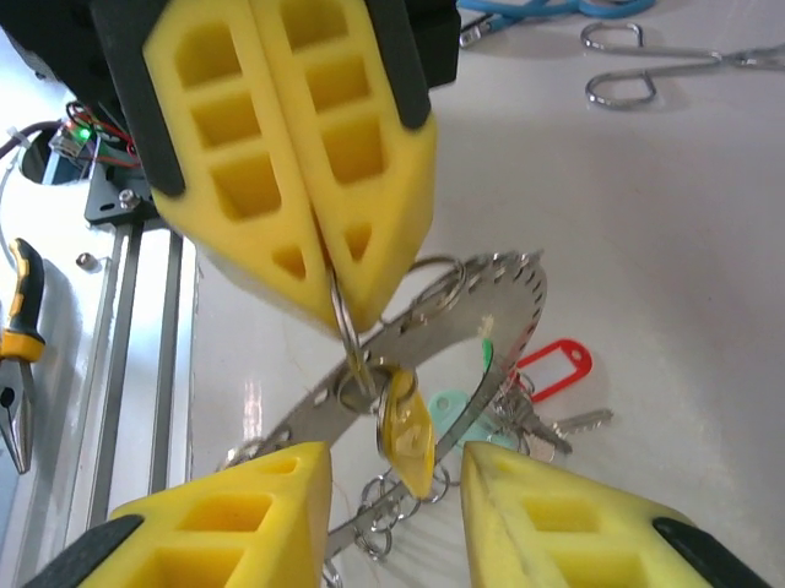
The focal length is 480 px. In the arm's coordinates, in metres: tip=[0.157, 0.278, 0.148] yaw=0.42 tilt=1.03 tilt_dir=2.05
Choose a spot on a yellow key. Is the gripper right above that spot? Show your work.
Yellow key: pixel (407, 425)
Spot straight below the gripper: (399, 471)
Error right in the image ≈ 0.002 m
Error up in the image ≈ 0.008 m
Image right, in the arm's axes = (cos(yaw), sin(yaw)) = (cos(0.42), sin(0.42)) = (0.913, 0.408)
Image up, in the arm's axes = (-sin(yaw), cos(yaw)) = (-0.408, 0.913)
Move = error right × image right + error up × image up = 0.002 × (0.913, 0.408) + 0.008 × (-0.408, 0.913) = (-0.001, 0.008) m
Goal = tip + move = (0.157, 0.278) + (-0.001, 0.008) = (0.156, 0.286) m
Length of the move = √((-0.001)² + 0.008²) = 0.008 m
Lined up (within 0.02 m)? 0.008 < 0.02, so yes
